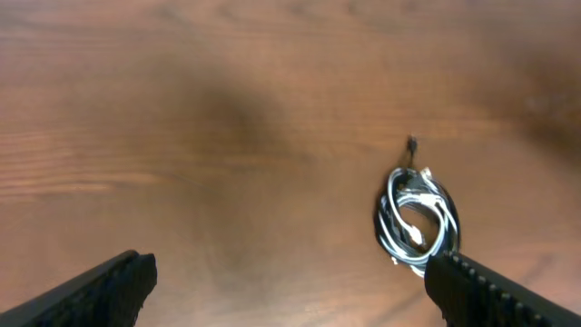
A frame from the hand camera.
Input: Depth to the coil located at (x=418, y=218), please. I need it in centimeters.
Output: 38.0
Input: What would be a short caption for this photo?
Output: Coiled black and white cable near a gripper
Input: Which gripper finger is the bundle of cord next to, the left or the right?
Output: The bundle of cord is next to the right gripper finger.
Input: Next, the distance between the spot at pixel (x=280, y=74) and the coil located at (x=418, y=218). I need it in centimeters.
Output: 27.0
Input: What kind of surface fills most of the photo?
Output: Brown wood-grain surface
Input: Guess how far the spot at pixel (x=201, y=272) is from the lens. I need it in centimeters.
Output: 32.2
Input: How far off is the spot at pixel (x=300, y=270) from the spot at pixel (x=201, y=272)? I need it in centimeters.
Output: 10.9
